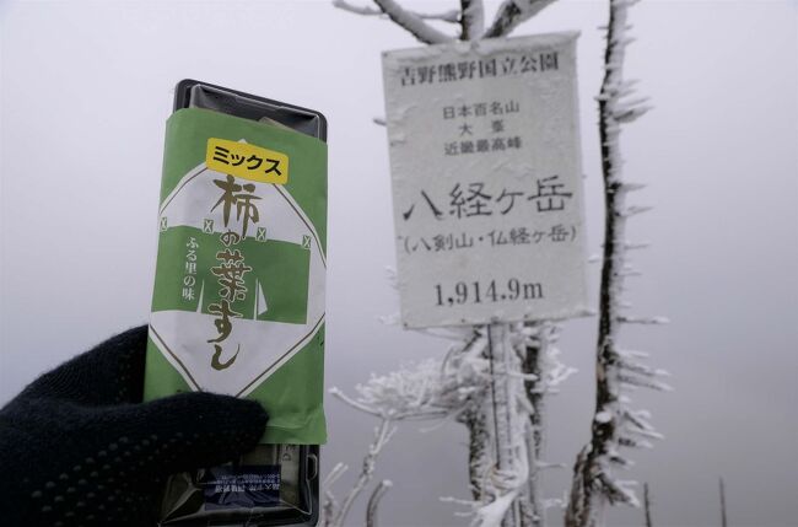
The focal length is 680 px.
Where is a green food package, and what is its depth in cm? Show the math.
Pixel: (243, 281)
Edge pixels: (232, 116), (251, 514)
Apparent size = √((251 − 232)² + (514 − 116)²) = 398 px
Real size ≈ 18.5 cm
Depth = focal length × real size ÷ apparent size = 680 × 18.5 ÷ 398 = 31.6 cm
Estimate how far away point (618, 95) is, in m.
0.432
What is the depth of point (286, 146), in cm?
33.2
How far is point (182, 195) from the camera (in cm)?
30.9
